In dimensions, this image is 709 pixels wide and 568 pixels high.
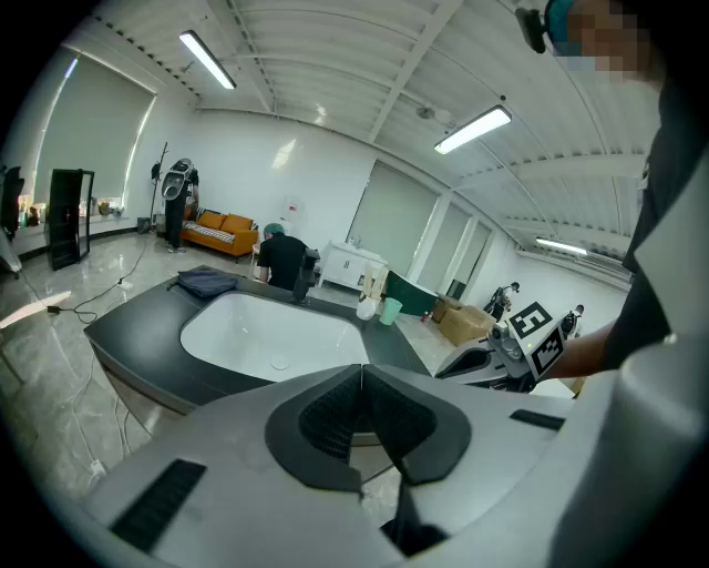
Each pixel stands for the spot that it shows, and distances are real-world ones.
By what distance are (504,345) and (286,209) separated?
3.269m

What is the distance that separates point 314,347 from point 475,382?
0.462m

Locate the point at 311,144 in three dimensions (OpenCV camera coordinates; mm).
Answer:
(-796, -2481, 2441)

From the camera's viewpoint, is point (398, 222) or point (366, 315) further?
point (398, 222)

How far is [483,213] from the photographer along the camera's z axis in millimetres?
3297

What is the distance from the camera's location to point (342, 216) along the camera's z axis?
116.32 inches

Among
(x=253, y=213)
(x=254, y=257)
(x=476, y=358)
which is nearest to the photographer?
(x=476, y=358)

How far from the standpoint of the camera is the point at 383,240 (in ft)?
10.747

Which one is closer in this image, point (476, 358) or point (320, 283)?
point (476, 358)

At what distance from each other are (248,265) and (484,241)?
5.217m

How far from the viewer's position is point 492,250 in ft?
11.608

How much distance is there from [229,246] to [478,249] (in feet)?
17.227

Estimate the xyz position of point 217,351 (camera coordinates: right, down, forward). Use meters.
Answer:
(-0.342, 0.168, 0.327)

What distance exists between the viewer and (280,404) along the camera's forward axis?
60 mm

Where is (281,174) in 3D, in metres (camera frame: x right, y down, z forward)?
(-1.324, -1.934, 2.532)

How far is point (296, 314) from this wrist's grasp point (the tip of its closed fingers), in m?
0.463

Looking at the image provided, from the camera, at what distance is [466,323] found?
92.22 inches

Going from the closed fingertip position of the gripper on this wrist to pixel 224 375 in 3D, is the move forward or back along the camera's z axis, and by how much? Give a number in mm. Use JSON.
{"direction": "forward", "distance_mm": 102}

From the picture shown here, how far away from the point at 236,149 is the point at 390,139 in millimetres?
2807

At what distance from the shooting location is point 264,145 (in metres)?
2.286

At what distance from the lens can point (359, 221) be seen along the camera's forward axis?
3.081 m

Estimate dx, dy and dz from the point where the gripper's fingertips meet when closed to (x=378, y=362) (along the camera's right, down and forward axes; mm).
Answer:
(49, 152, 299)

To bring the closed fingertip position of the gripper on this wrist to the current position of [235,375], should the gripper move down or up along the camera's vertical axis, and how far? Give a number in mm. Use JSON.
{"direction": "down", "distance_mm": 101}

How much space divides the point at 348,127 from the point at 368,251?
2.344m

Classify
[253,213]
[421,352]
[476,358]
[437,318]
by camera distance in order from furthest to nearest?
[437,318] > [253,213] > [421,352] > [476,358]

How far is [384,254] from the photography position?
337.8cm

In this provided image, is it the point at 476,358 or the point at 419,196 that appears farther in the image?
the point at 419,196
